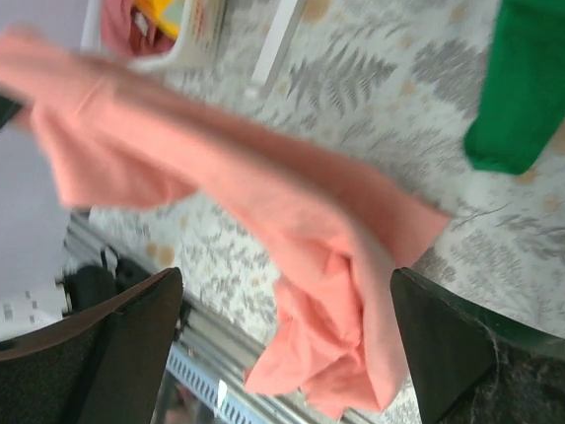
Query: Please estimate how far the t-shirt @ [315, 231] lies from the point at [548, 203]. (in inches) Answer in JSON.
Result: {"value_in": 10.0}
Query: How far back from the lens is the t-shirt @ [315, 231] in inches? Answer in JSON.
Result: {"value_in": 11.3}
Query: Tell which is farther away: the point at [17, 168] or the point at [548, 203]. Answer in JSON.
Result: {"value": "point at [17, 168]"}
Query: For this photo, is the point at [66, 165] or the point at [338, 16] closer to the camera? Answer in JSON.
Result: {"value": "point at [66, 165]"}
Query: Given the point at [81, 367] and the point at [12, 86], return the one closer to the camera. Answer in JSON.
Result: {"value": "point at [81, 367]"}
